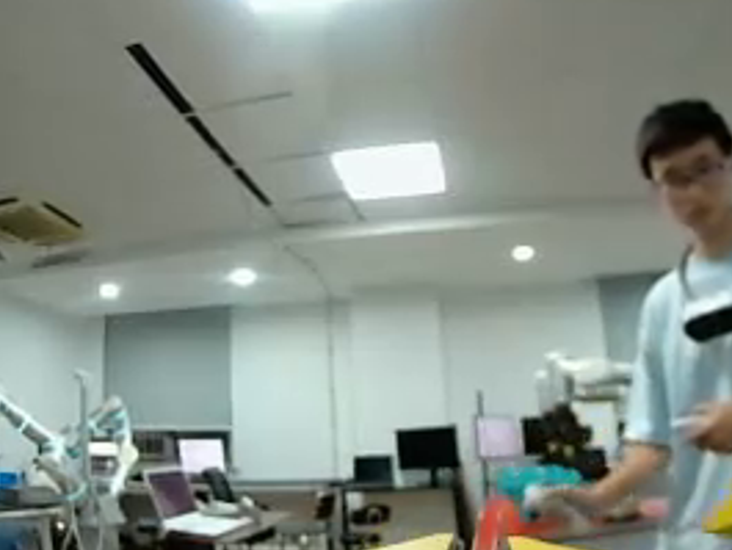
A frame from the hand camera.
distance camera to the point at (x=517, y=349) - 4.74 m
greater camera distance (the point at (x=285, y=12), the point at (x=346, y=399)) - the point at (x=346, y=399)
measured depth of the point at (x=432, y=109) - 2.77 m
